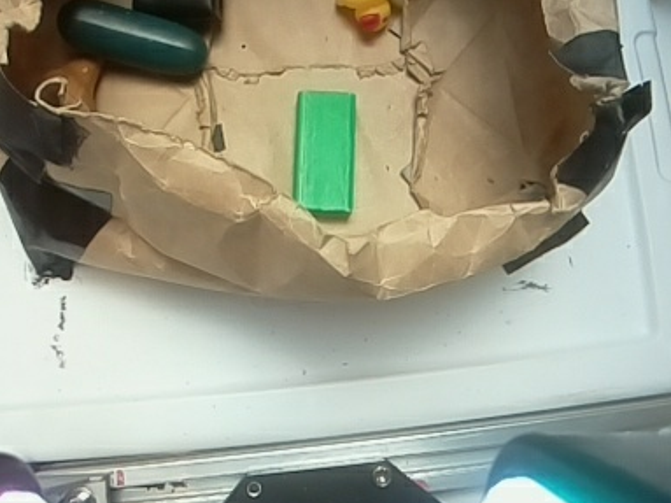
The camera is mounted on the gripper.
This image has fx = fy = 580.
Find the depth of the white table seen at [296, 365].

287 millimeters

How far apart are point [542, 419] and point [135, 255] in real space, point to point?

215 millimeters

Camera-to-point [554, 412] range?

301 millimeters

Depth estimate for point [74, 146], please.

198 millimeters

